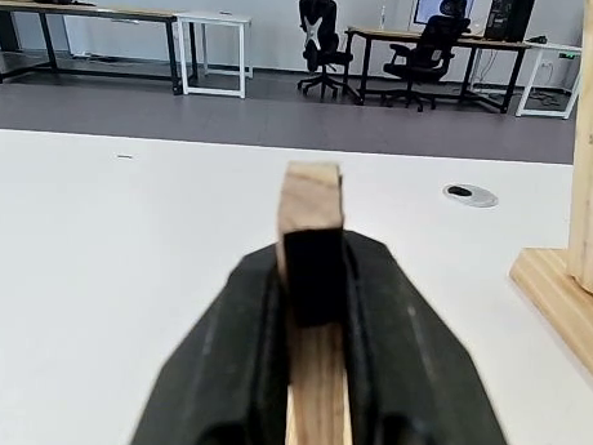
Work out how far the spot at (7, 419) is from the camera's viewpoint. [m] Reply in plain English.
From the viewpoint of this photo, the spot at (7, 419) is 0.167 m away.
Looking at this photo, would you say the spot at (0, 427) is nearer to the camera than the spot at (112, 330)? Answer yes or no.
yes
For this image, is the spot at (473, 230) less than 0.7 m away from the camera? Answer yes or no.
yes
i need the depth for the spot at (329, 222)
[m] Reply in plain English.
The camera depth at the spot at (329, 222) is 0.071 m.
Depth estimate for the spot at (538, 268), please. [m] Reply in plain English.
The distance from the camera to the spot at (538, 268) comes out to 0.268 m.
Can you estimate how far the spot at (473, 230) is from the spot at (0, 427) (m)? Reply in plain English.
Between the spot at (0, 427) and the spot at (473, 230), the distance is 0.355 m.
